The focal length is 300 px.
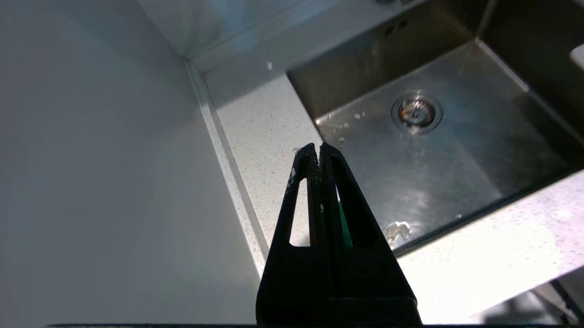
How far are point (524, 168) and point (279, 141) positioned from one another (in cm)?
51.1

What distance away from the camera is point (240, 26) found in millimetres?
583

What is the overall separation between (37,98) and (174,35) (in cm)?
39.3

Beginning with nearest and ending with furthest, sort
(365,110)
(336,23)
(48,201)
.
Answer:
1. (48,201)
2. (336,23)
3. (365,110)

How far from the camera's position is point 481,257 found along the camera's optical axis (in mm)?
384

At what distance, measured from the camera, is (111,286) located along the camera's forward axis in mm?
198

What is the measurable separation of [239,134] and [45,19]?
0.34 metres

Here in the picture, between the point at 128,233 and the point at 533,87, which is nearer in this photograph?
the point at 128,233

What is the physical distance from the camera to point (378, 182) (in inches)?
26.11

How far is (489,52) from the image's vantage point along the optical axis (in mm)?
711

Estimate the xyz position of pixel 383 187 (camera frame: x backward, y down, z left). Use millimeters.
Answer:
(-657, 40, -202)

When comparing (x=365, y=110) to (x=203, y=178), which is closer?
(x=203, y=178)

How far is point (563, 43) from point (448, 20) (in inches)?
8.19

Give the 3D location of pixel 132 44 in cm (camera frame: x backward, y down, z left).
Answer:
(-39.5, -16.7, 21.3)

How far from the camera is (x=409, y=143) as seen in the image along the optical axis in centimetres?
68.2

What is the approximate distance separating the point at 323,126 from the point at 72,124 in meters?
0.57

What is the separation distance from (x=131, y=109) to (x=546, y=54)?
75.4 cm

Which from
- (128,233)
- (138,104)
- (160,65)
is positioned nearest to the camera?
(128,233)

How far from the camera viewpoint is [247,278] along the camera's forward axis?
389mm

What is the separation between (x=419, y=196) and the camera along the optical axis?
63.6cm

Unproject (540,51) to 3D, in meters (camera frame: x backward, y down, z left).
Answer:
(-0.597, -0.240, -0.505)

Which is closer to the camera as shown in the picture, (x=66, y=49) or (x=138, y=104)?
(x=66, y=49)

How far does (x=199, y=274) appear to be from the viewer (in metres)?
0.30
